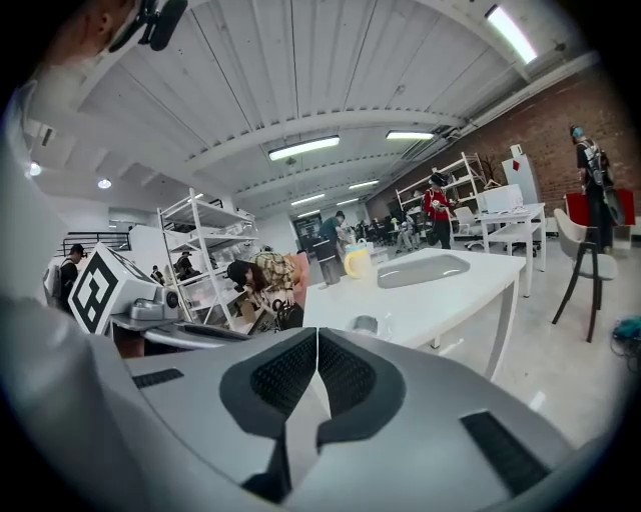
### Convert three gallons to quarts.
Three gallons is equal to 12 quarts.

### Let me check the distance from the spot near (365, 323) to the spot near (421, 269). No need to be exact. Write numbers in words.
Four hundred millimetres.

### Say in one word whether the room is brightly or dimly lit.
Brightly

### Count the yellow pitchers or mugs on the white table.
Just one

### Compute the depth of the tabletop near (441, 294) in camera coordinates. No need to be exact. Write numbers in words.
Three hundred sixty millimetres.

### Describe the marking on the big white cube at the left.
A black diamond with white shapes inside

